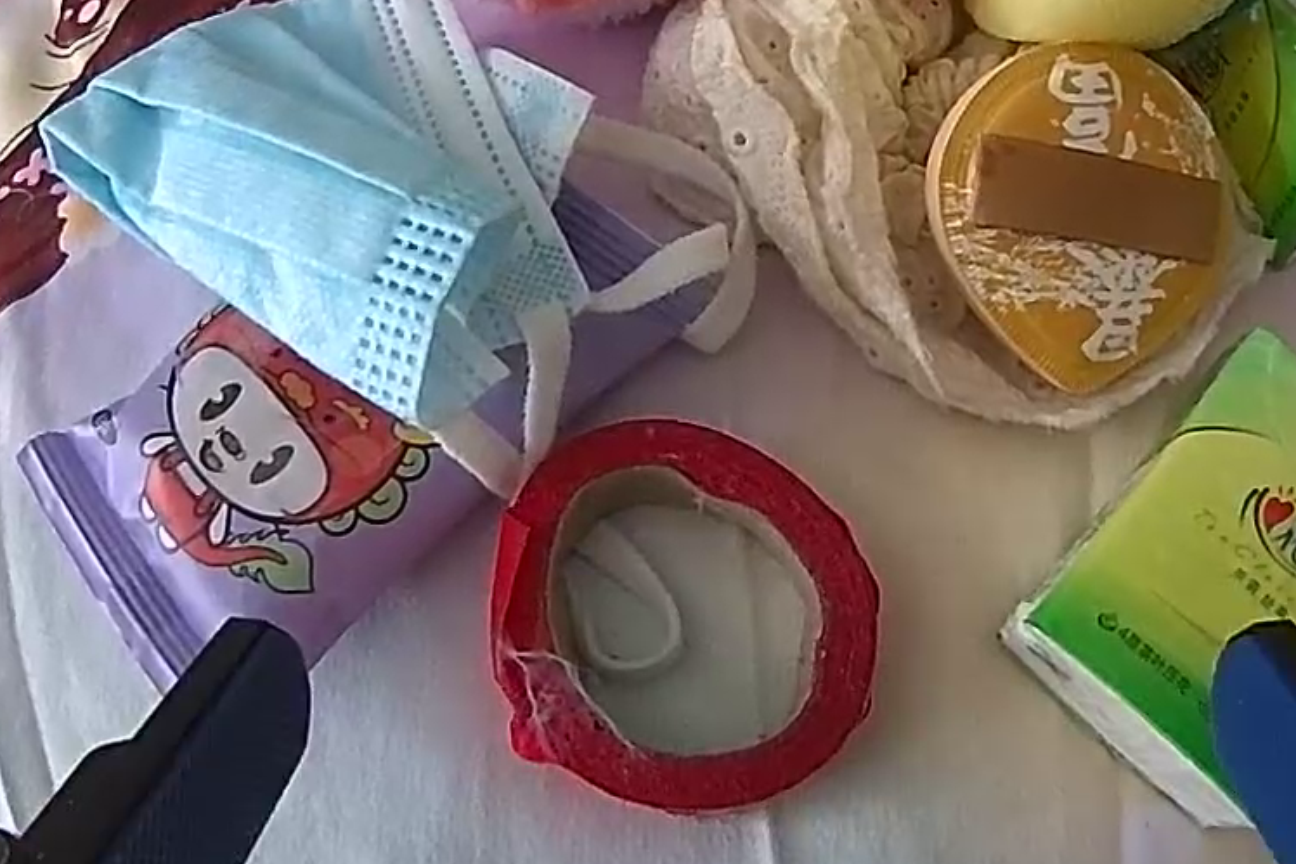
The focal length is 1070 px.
compared to the blue face mask, the red tape roll is more to the right in this shot.
In the image, the red tape roll is, relative to the purple packet, on the right.
Vertical direction of the purple packet from the red tape roll in the frame: up
Considering only the image's vertical axis, the way the red tape roll lies from the blue face mask is down.
